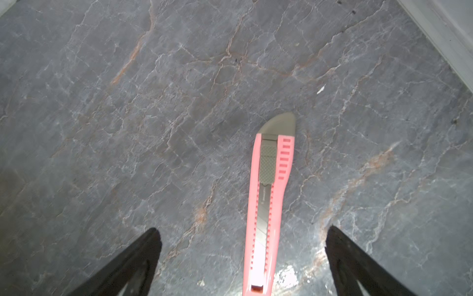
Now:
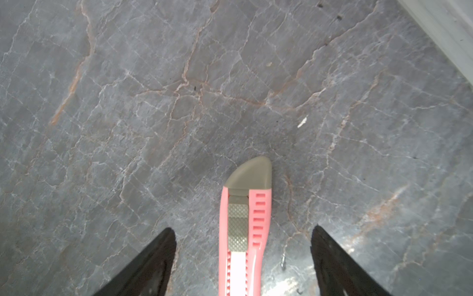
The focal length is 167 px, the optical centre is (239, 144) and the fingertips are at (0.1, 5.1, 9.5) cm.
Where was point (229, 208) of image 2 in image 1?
[261, 148]
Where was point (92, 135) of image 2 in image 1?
[147, 94]
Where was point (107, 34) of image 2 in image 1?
[165, 15]
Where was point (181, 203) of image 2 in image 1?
[219, 150]
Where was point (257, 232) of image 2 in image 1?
[282, 169]
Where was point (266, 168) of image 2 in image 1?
[292, 121]
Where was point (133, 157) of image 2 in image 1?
[181, 113]
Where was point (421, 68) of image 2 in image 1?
[414, 52]
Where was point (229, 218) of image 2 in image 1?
[261, 156]
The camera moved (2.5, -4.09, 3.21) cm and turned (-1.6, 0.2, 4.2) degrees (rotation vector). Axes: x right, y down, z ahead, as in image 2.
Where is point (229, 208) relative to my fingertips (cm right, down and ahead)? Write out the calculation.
Same point in image 1: (261, 148)
Lens distortion: small
Without the rotation = (261, 148) rotated by (1.6, -0.2, -4.2) degrees = (260, 142)
Parallax in y = 142 − 208 = -66 px
Pixels from centre = 142 − 144 = -2 px
Depth = (focal length × move down − pixels from centre × move ahead) / parallax = (167 × (-4.09) − (-2) × 3.21) / (-66) = (-683.03 − (-6.42)) / (-66) = -676.61 / (-66) = 10.3 cm
Right of the camera ≈ -0.6 cm
Down from the camera ≈ 3.7 cm
From the fingertips = (right, down, depth) − fingertips = (-0.6, 3.7, 10.3) − (0.1, 5.1, 9.5) = (-0.7, -1.4, 0.8) cm
Between the fingers? maybe
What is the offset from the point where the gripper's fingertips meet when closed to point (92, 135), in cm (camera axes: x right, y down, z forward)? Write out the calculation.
Same point in image 1: (147, 94)
Lens distortion: small
Without the rotation = (147, 94) rotated by (1.6, -0.2, -4.2) degrees = (142, 96)
Parallax in x = 142 − 92 = 50 px
Pixels from centre = 142 − 239 = -97 px
Depth = (focal length × move right − pixels from centre × move ahead) / parallax = (167 × 2.5 − (-97) × 3.21) / 50 = (417.5 − (-311.37)) / 50 = 728.87 / 50 = 14.6 cm
Right of the camera = (x − centre x) × depth / focal length = (92 − 239) × 14.6 / 167 = -12.9 cm
Down from the camera = (y − centre y) × depth / focal length = (135 − 144) × 14.6 / 167 = -0.8 cm
From the fingertips = (right, down, depth) − fingertips = (-12.9, -0.8, 14.6) − (0.1, 5.1, 9.5) = (-13.0, -5.9, 5.1) cm
Between the fingers? no
